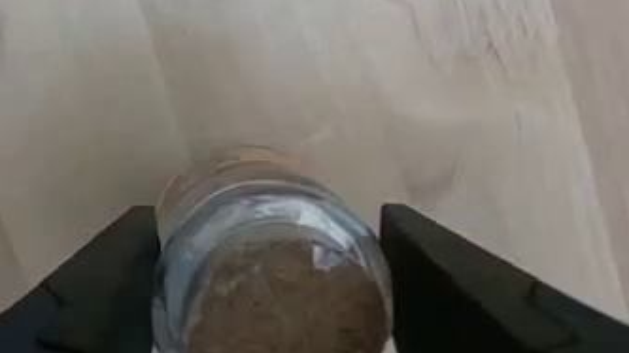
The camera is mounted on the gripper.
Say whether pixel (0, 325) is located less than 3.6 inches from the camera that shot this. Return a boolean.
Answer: True
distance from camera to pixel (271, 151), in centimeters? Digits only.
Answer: 14.3
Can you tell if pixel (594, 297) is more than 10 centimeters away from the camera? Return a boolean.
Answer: True
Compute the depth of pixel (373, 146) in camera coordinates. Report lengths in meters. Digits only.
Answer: 0.151
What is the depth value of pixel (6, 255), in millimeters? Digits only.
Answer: 135
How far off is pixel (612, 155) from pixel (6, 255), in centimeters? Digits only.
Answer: 15.1
